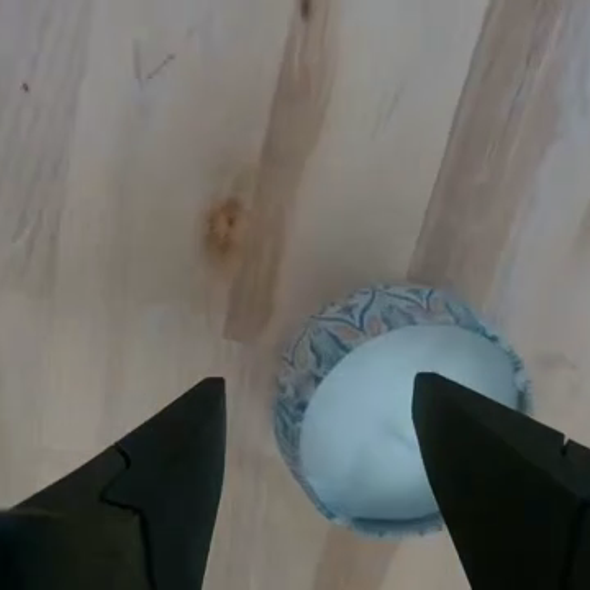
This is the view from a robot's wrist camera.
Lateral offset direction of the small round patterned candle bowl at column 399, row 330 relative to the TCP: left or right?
Right

